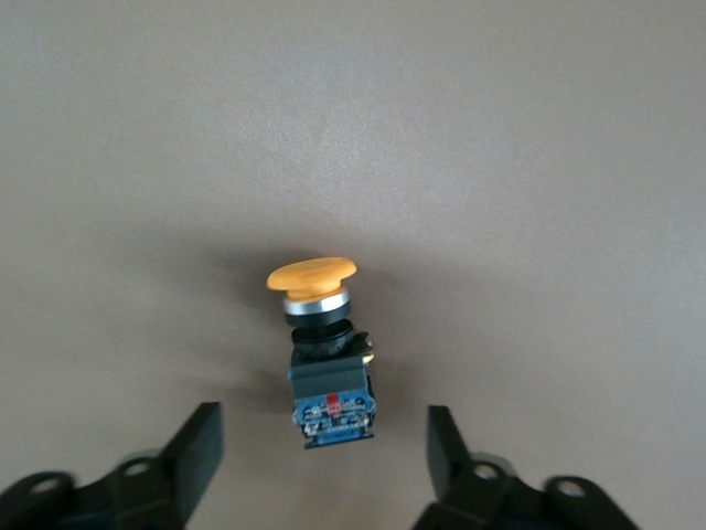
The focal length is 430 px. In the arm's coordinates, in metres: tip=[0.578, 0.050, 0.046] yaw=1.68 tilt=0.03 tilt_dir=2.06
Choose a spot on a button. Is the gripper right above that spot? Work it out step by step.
Button: at (319, 343)
Going straight down, the gripper lands at: (328, 404)
Error right in the picture: about -0.003 m
Error up in the picture: about 0.026 m
Picture right, in the arm's axes = (cos(yaw), sin(yaw)) = (cos(1.68), sin(1.68)) = (-0.109, 0.994)
Picture up, in the arm's axes = (-sin(yaw), cos(yaw)) = (-0.994, -0.109)
Move = error right * picture right + error up * picture up = -0.003 * (-0.109, 0.994) + 0.026 * (-0.994, -0.109) = (-0.026, -0.006) m
New position = tip + move = (0.578, 0.050) + (-0.026, -0.006) = (0.552, 0.044) m
Distance to move = sqrt((-0.026)^2 + (-0.006)^2) = 0.027 m
Lined up (within 0.02 m)? 0.027 >= 0.02, so no
